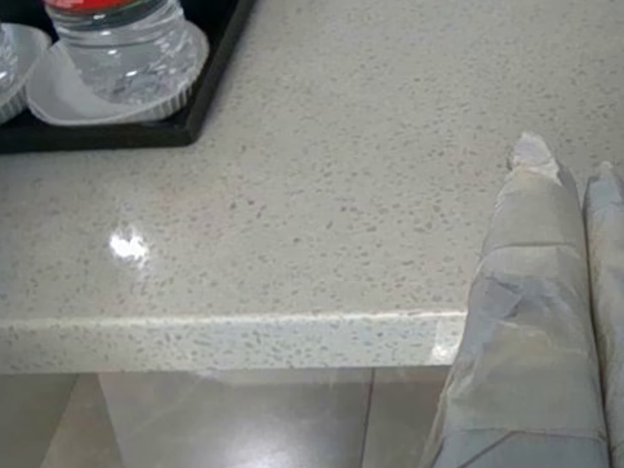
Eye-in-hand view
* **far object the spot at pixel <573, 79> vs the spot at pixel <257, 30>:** the spot at pixel <257, 30>
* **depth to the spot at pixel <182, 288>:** 40.5 cm
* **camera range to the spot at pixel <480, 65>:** 47.6 cm
